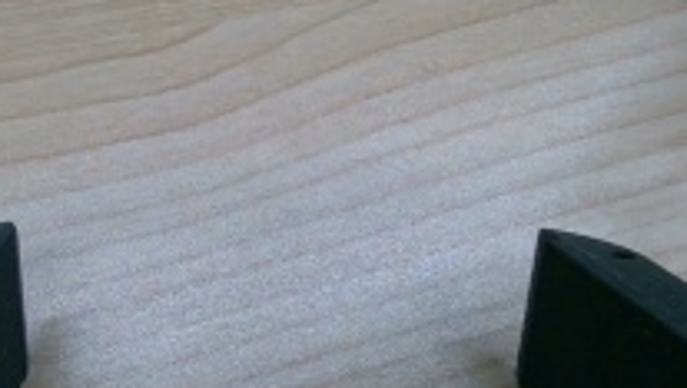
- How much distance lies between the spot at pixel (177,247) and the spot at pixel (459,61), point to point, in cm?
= 6.6
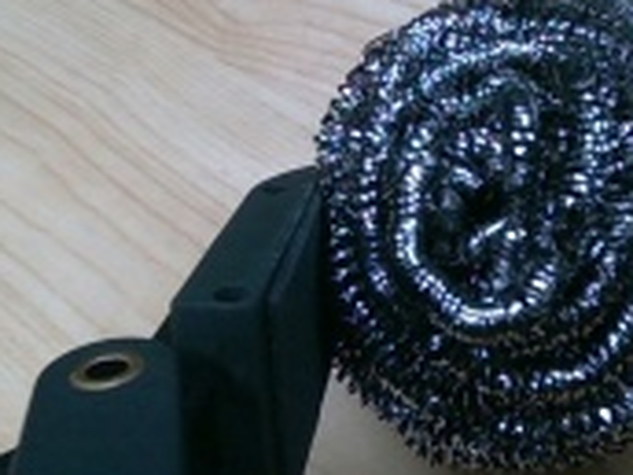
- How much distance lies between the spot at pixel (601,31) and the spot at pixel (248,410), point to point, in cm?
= 5.2
